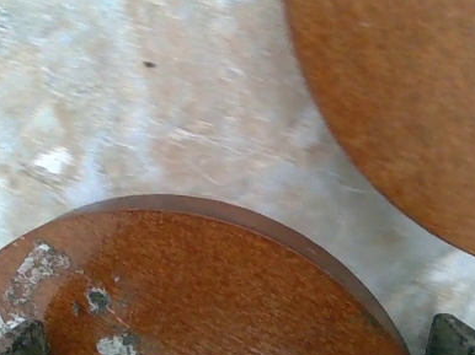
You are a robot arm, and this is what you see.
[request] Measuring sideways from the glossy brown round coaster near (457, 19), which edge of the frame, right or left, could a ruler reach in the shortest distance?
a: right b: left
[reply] a: right
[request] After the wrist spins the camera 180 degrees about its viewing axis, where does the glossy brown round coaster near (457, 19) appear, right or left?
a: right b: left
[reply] b: left
